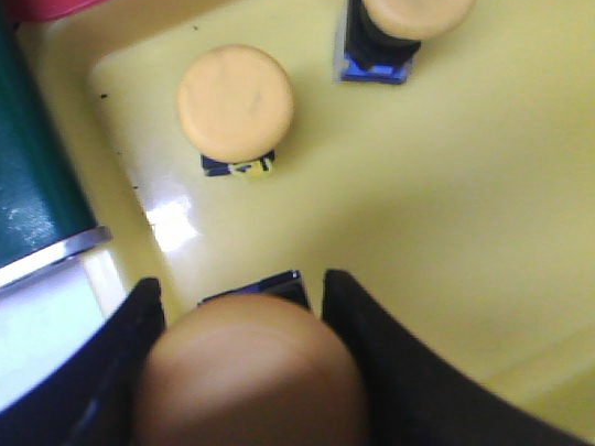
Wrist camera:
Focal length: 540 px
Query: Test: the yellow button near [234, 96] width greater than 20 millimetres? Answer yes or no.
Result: yes
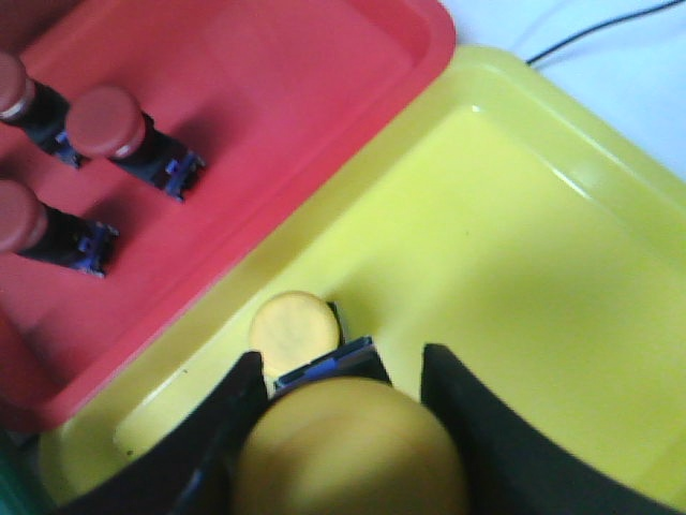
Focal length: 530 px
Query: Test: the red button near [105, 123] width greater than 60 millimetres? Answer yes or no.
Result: no
